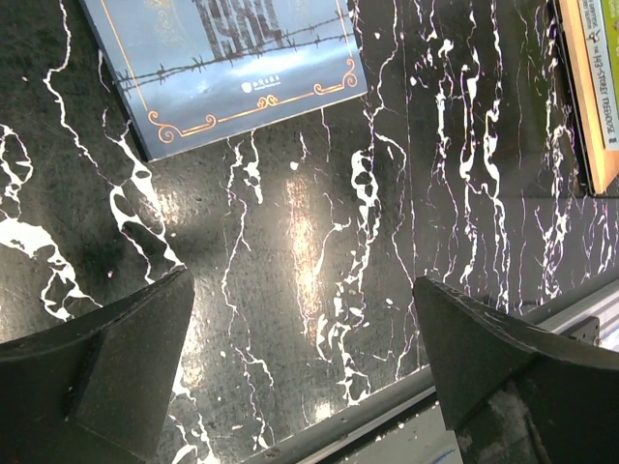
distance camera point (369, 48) about 28.4 centimeters
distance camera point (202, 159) about 22.5 centimeters
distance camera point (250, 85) about 21.5 centimeters
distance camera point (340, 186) about 28.1 centimeters
